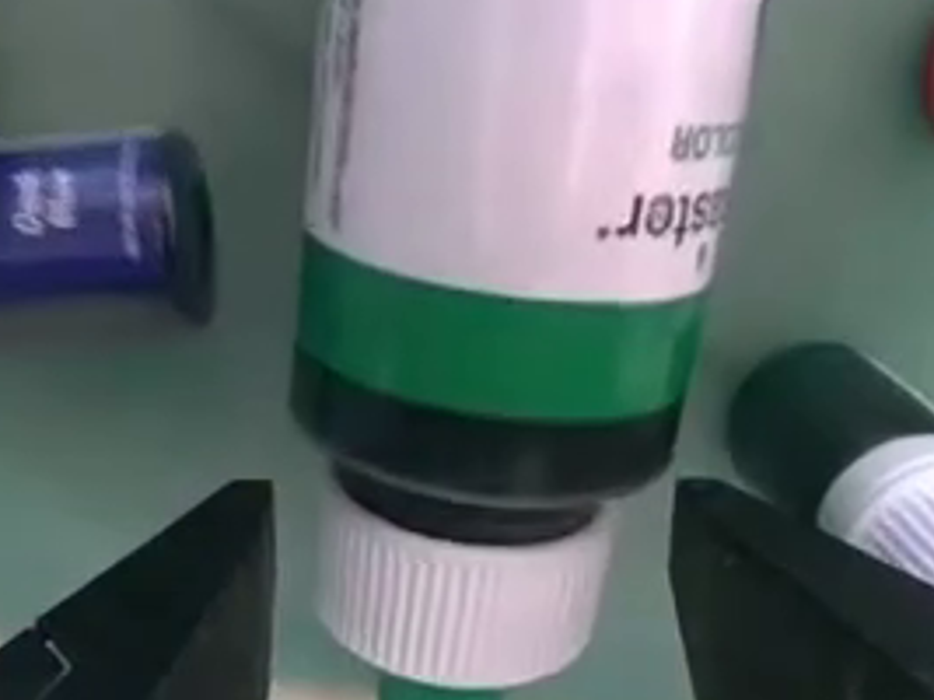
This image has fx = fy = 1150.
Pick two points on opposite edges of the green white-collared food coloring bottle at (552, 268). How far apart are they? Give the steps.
Physical size ≈ 3.2 cm
Opposite edges: (304, 247), (709, 282)
Apparent size = √((709 − 304)² + (282 − 247)²) = 407 px
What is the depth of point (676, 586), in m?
0.111
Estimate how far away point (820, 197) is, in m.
0.118
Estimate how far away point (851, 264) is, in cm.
12.1
